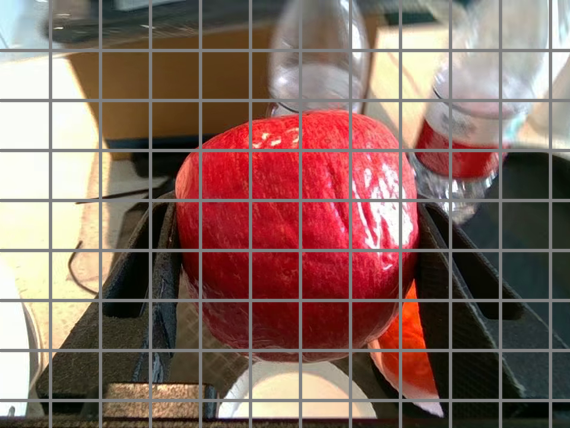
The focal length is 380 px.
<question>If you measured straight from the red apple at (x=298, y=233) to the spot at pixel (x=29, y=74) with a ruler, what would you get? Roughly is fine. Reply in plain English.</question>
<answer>About 594 mm.</answer>
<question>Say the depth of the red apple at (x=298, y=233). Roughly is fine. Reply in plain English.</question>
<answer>It's about 83 mm away.</answer>
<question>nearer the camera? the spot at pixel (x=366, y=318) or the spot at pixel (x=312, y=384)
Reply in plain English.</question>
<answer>The spot at pixel (x=366, y=318) is closer.</answer>
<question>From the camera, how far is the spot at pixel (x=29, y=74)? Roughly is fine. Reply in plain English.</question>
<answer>Around 512 mm.</answer>
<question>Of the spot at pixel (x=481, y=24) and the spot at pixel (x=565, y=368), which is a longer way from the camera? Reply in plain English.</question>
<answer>The spot at pixel (x=481, y=24) is more distant.</answer>
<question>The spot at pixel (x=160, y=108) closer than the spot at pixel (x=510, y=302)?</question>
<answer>No.</answer>
